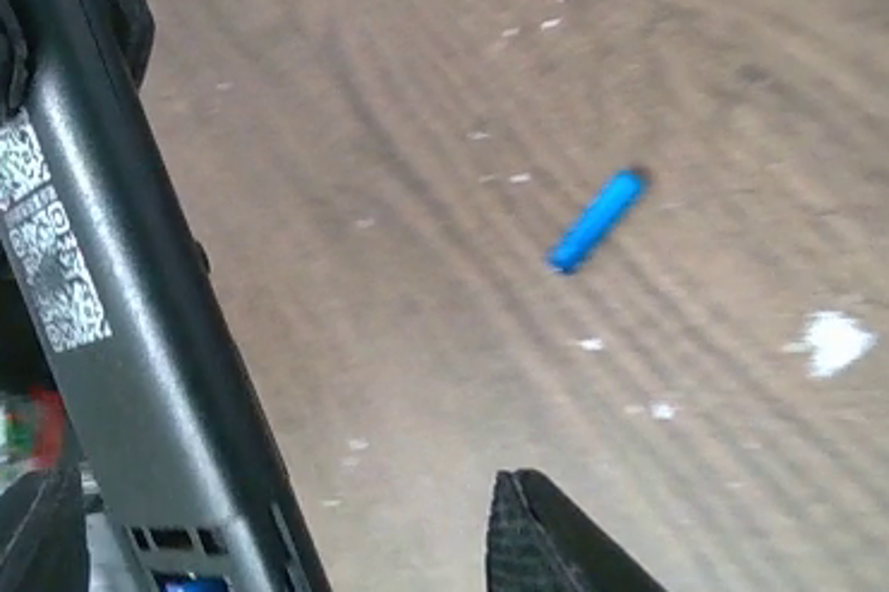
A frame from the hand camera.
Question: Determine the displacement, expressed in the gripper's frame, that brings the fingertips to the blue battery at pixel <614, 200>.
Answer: right: 0.104 m, down: 0.073 m, forward: 0.229 m

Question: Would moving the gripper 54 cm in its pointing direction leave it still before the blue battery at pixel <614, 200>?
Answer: no

